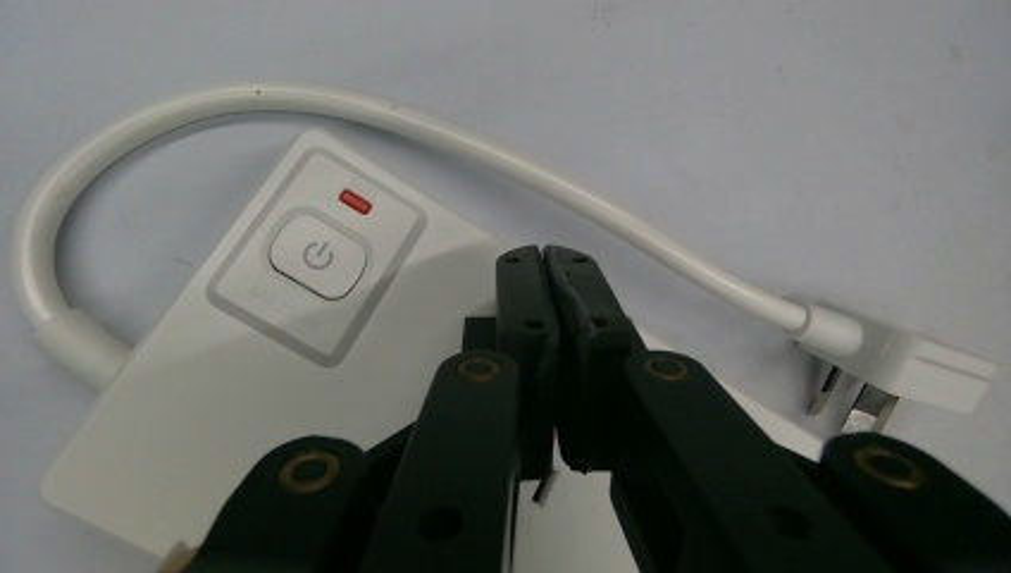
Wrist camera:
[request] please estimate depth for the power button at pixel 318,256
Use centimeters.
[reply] 10.4 centimeters
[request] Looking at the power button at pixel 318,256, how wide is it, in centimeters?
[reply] 1.7 centimeters
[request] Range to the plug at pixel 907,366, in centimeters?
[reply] 12.9 centimeters
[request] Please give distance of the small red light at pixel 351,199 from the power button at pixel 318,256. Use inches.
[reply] 0.6 inches
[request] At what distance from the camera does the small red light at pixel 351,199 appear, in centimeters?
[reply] 10.8 centimeters
